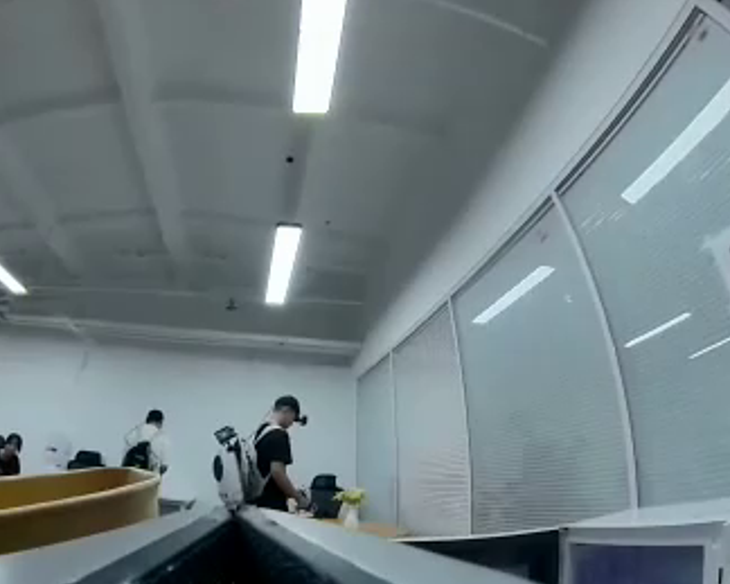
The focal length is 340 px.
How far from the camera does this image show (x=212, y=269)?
399.6 cm

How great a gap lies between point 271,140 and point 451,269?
5.619 ft

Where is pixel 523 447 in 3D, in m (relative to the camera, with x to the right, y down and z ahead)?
(0.828, 0.728, 1.649)

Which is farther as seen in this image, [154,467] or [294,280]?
[294,280]

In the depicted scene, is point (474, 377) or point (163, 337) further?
point (163, 337)

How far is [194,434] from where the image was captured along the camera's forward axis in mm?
3210

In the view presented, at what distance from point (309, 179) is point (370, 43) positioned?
1.22m

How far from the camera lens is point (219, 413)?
3.43 meters

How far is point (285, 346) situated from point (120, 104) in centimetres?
295.5

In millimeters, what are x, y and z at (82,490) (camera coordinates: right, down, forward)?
(-198, 147, 164)

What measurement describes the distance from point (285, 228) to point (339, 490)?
2.62m

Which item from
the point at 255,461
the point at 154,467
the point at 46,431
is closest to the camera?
the point at 255,461

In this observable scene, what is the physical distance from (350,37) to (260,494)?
2977mm

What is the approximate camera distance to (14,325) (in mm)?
2915

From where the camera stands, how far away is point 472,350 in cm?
221.3

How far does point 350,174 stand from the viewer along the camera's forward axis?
3027 millimetres

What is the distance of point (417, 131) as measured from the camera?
8.937ft

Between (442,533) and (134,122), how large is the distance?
3.69 meters

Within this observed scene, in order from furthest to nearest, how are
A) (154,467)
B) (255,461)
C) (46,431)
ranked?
1. (46,431)
2. (154,467)
3. (255,461)

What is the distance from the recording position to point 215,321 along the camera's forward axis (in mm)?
3879

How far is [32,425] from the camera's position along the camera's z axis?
2.48m

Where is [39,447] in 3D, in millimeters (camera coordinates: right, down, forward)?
(-3558, 1742, 2399)

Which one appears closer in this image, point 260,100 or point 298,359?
point 260,100
